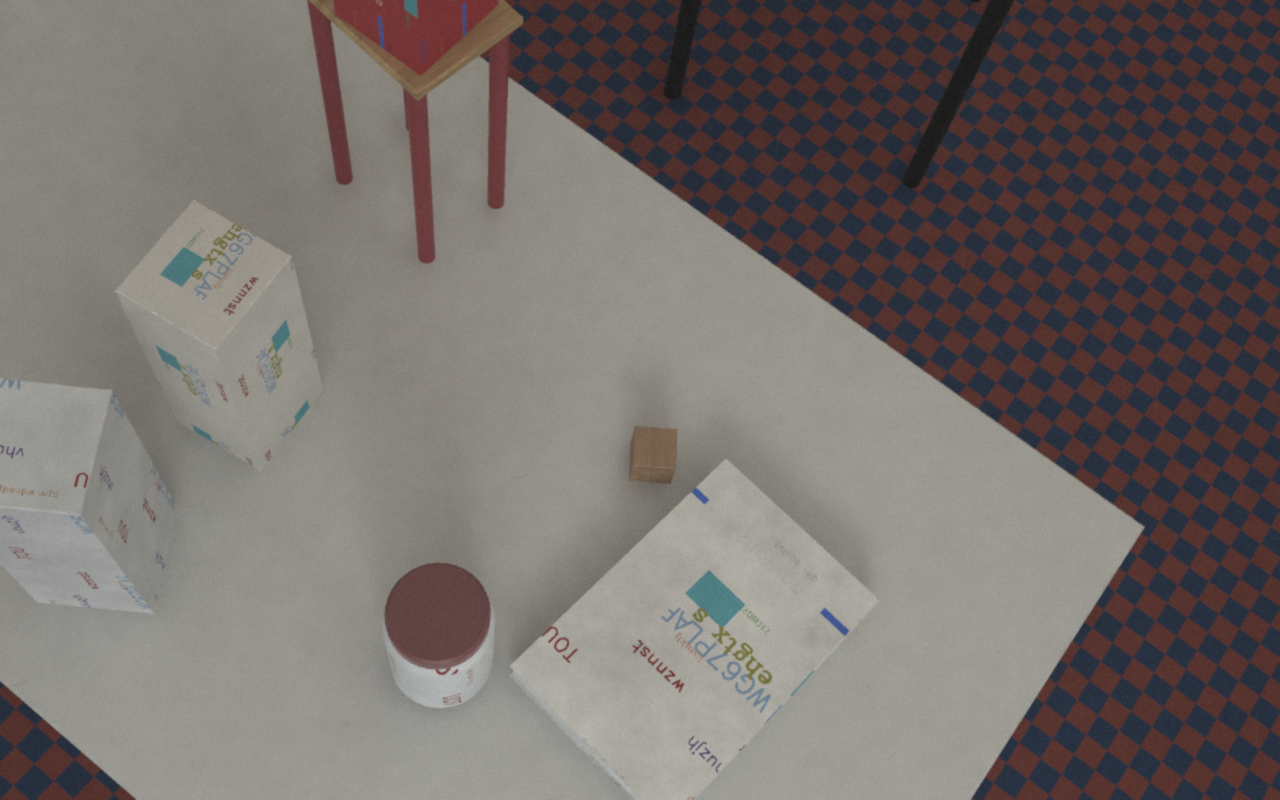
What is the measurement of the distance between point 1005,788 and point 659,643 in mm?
1012

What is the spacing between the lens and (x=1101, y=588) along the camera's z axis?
3.307 ft

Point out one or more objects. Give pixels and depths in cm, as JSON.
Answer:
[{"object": "jar", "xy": [439, 634], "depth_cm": 83.3}]

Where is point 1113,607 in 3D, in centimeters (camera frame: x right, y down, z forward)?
(62.4, 27.4, 189.6)

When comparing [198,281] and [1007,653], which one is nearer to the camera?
[198,281]

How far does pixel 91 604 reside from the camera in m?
0.922

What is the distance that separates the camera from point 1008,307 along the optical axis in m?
2.067

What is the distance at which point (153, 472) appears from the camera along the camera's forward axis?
0.892 metres

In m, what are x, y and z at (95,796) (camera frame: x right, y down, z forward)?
(-0.632, 0.460, 1.670)

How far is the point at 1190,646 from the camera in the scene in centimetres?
188.5

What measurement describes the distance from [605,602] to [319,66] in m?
0.400

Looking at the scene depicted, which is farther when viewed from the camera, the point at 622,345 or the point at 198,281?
the point at 622,345

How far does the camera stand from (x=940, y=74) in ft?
7.302

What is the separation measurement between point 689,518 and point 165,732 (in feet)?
1.186

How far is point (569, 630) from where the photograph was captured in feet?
3.048

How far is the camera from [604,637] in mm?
930

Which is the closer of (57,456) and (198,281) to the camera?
(57,456)

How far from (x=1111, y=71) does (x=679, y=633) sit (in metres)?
1.650
